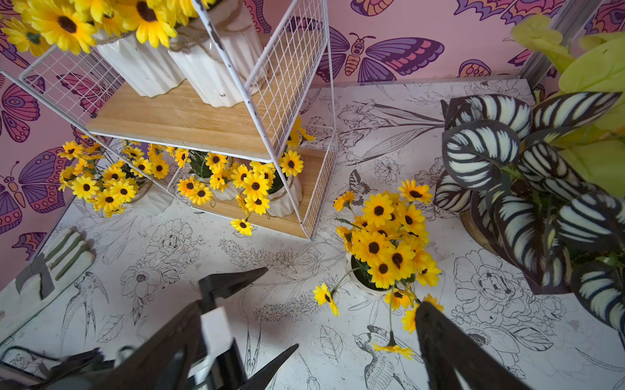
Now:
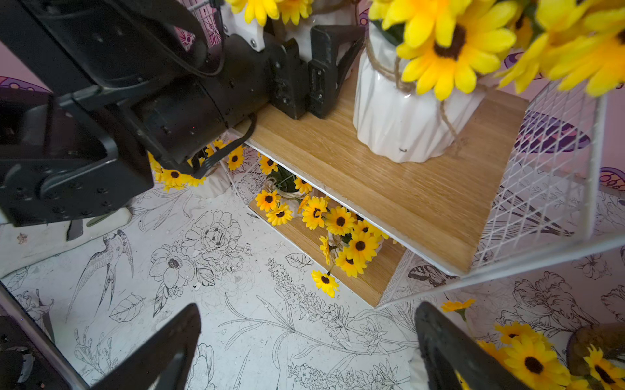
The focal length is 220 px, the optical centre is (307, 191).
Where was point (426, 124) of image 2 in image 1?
[216, 69]
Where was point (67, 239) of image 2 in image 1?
[42, 298]
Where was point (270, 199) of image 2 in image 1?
[191, 186]
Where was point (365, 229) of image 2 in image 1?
[254, 171]
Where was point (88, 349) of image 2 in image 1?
hidden
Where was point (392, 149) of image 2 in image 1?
[218, 98]
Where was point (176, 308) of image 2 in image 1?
[152, 311]
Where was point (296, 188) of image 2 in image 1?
[211, 169]
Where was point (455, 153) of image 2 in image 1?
[268, 84]
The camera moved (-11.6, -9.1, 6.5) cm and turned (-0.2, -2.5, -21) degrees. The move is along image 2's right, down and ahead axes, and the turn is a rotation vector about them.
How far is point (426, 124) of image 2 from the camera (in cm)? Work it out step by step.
In image 1: (216, 69)
Lens distortion: small, but non-square pixels can throw off triangulation
Depth by eye ≈ 15.1 cm
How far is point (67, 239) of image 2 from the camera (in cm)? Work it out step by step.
In image 1: (42, 298)
Lens distortion: small, but non-square pixels can throw off triangulation
Depth by eye ≈ 43.9 cm
